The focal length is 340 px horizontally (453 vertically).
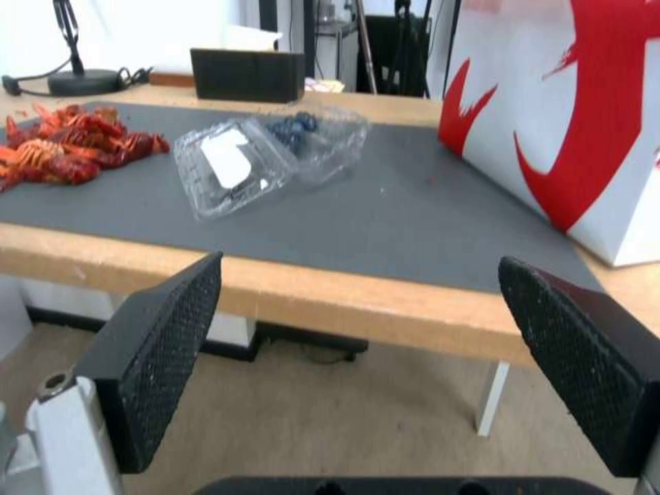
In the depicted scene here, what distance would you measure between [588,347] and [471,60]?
0.42 metres

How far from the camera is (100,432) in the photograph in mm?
65

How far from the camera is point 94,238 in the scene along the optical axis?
301mm

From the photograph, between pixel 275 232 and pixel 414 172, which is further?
pixel 414 172

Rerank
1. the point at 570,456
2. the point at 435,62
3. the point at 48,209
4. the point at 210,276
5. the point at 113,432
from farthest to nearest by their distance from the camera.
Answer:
the point at 435,62 → the point at 570,456 → the point at 48,209 → the point at 210,276 → the point at 113,432

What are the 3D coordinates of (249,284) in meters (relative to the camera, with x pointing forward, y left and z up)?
(0.259, 0.064, -0.018)

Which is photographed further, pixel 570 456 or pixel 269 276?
pixel 570 456

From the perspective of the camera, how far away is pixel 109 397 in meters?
0.07

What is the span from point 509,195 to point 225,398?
1.04 m

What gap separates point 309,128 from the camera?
0.50m

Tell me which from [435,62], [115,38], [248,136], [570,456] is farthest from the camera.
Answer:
[435,62]

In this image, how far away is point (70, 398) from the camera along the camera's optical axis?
0.206ft

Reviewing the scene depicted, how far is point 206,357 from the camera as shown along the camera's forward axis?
126.6 cm

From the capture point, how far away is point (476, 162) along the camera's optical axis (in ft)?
1.45

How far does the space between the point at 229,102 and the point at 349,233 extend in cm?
51.8

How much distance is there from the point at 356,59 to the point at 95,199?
250.2 cm

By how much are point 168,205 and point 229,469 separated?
2.666 ft

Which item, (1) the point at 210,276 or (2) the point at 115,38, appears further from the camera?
(2) the point at 115,38

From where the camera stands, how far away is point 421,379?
47.98 inches

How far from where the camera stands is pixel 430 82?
2.54 meters

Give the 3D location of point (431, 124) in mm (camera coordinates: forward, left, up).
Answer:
(622, -188, 181)

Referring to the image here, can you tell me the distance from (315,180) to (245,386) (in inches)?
36.65

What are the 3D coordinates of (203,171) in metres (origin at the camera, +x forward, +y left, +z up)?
(0.382, 0.147, 0.071)
